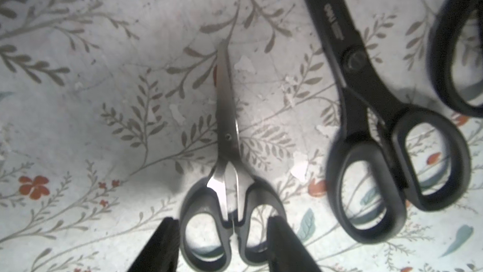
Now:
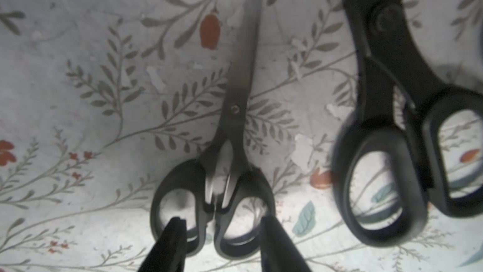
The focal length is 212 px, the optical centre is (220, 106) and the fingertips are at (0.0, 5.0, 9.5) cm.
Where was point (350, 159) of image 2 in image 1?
[339, 169]
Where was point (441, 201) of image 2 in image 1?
[415, 197]
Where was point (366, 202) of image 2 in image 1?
[356, 205]
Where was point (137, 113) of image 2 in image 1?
[160, 143]
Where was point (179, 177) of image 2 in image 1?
[196, 196]
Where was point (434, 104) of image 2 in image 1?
[399, 120]
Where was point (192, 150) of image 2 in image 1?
[207, 171]
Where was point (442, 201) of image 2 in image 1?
[416, 198]
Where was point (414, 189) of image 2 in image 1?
[392, 190]
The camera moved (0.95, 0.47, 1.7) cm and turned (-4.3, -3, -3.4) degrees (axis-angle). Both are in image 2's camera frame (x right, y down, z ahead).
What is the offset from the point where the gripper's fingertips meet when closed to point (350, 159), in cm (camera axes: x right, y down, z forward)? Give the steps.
Match in image 1: (339, 169)
Lens distortion: small
Corrected for the turn = (339, 169) rotated by (4.3, 3, 3.4) degrees = (348, 161)
Disparity in x = 348 − 350 = -2 px, too small to triangulate
Depth ≈ 8.6 cm
Right of the camera = (x − centre x) × depth ÷ focal length = (350 − 220) × 8.6 ÷ 212 = 5.3 cm
Down from the camera = (y − centre y) × depth ÷ focal length = (159 − 106) × 8.6 ÷ 212 = 2.1 cm
From the fingertips = (right, down, depth) − fingertips = (5.3, 2.1, 8.6) − (0.0, 5.0, 9.5) = (5.3, -2.9, -0.9) cm
Would the fingertips close on that exact spot? no
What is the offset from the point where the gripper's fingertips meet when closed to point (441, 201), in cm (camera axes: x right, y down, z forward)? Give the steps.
Match in image 1: (415, 197)
Lens distortion: small
Corrected for the turn = (415, 197) rotated by (4.3, 3, 3.4) degrees = (424, 195)
Disparity in x = 424 − 441 = -17 px
Pixels from centre = 424 − 220 = 204 px
Depth = (focal length × move right − pixels from centre × move ahead) ÷ disparity = (212 × 0.95 − 204 × 1.7) ÷ (-17) = (201.4 − 346.8) ÷ (-17) = -145.4 ÷ (-17) = 8.6 cm
Right of the camera ≈ 9.0 cm
Down from the camera ≈ 3.6 cm
From the fingertips = (right, down, depth) − fingertips = (9.0, 3.6, 8.6) − (0.0, 5.0, 9.5) = (9.0, -1.4, -0.9) cm
Would the fingertips close on that exact spot? no
